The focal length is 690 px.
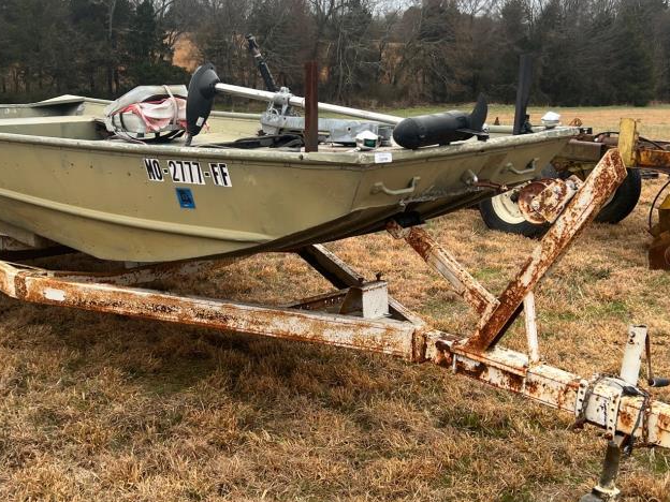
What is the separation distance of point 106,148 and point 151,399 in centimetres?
122

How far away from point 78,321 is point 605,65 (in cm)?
4554

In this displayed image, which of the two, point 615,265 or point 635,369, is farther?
point 615,265

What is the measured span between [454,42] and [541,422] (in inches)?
1613

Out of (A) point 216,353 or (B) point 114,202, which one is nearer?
(B) point 114,202

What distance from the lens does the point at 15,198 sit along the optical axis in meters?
3.65

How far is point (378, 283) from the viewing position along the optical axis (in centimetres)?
331

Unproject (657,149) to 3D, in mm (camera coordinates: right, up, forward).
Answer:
(2805, 870, 6253)

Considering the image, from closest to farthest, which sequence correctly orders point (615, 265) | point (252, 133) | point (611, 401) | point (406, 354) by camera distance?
point (611, 401) < point (406, 354) < point (252, 133) < point (615, 265)

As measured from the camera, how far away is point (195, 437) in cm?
293

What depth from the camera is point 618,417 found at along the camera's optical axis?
85.5 inches

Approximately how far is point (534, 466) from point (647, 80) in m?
47.6

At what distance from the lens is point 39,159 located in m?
3.30

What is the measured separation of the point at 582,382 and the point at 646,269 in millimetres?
4045

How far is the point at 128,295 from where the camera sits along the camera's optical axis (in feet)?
10.1

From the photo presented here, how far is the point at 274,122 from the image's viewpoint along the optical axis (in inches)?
156

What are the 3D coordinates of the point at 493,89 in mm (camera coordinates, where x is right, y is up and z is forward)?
(9114, 9267, 41311)

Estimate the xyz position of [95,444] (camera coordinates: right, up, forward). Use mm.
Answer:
(-1020, -822, 2826)

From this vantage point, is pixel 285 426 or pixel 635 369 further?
pixel 285 426

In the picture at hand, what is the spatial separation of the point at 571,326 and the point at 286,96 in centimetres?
230

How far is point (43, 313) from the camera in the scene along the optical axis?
14.3 feet

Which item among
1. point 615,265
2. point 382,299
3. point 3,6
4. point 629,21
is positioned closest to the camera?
point 382,299

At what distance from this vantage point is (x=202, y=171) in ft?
8.80
